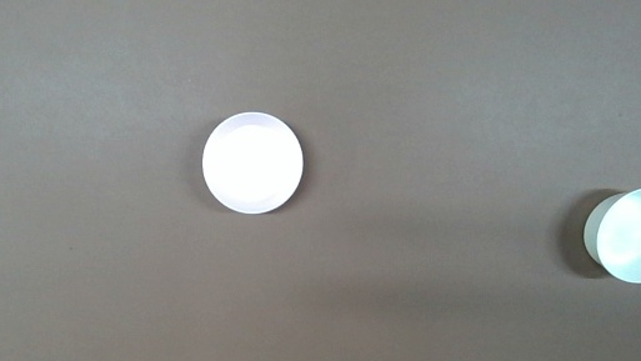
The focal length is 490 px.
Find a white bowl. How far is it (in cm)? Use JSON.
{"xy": [626, 235], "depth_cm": 58.6}
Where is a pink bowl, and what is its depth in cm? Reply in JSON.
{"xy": [253, 164], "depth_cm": 61.4}
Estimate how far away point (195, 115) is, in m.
0.610
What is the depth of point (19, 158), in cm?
62.3
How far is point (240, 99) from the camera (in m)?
0.605
